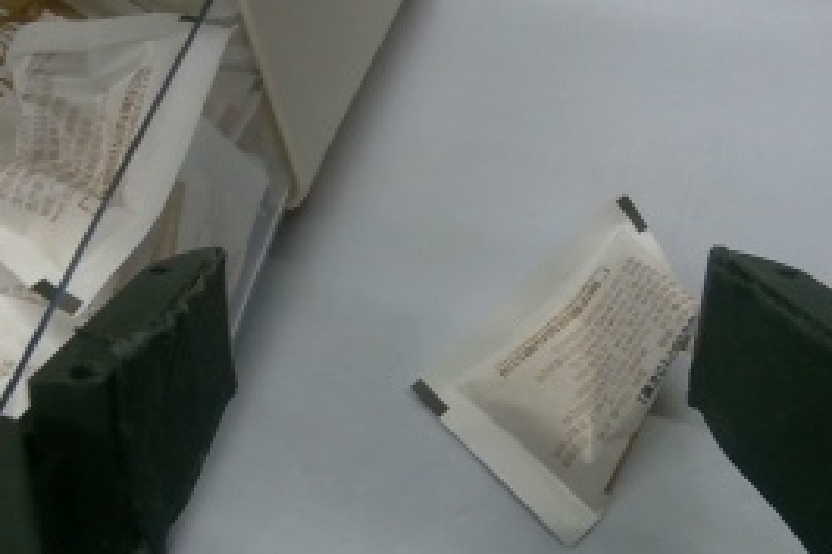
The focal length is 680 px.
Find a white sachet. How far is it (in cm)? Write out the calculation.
Pixel: (539, 389)
Opposite edges: (490, 468), (676, 282)
Apparent size = √((676 - 490)² + (468 - 282)²) = 263 px
Actual size ≈ 5.5 cm
Distance from the camera = focal length · actual size / apparent size = 680 · 5.5 / 263 = 14.2 cm
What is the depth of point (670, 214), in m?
0.184
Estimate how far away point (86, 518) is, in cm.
6.8
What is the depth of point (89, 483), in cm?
6.7
